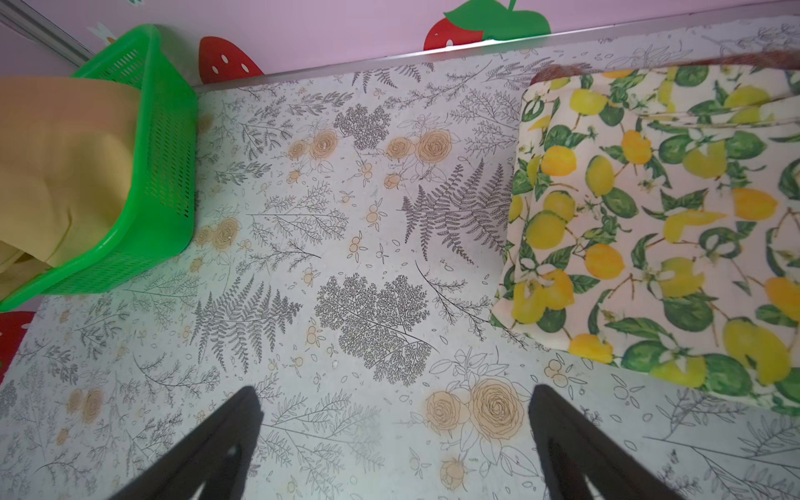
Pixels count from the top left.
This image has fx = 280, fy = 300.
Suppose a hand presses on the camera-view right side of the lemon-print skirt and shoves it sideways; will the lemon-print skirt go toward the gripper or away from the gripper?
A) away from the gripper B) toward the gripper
B
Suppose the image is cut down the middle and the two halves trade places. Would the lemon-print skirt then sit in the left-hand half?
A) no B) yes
B
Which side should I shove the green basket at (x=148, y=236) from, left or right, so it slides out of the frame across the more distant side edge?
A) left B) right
A
